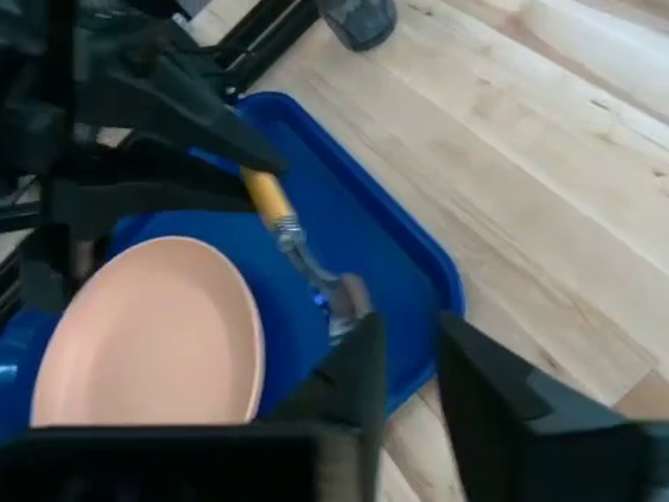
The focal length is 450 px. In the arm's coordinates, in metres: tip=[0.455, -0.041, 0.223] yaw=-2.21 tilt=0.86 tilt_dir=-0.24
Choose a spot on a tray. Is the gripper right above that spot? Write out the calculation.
Tray: at (370, 241)
Where the gripper would land: (529, 407)
Gap right in the picture ≈ -0.112 m
Gap up in the picture ≈ 0.137 m
Picture right, in the arm's axes = (cos(yaw), sin(yaw)) = (cos(-2.21), sin(-2.21)) = (-0.597, -0.803)
Picture up, in the arm's axes = (-sin(yaw), cos(yaw)) = (0.803, -0.597)
Move = gap right · picture right + gap up · picture up = -0.112 · (-0.597, -0.803) + 0.137 · (0.803, -0.597) = (0.177, 0.008) m
Goal = tip + move = (0.455, -0.041) + (0.177, 0.008) = (0.632, -0.033) m
Distance to move = √(0.177² + 0.008²) = 0.177 m
Lined up (within 0.02 m)? 0.177 ≥ 0.02, so no
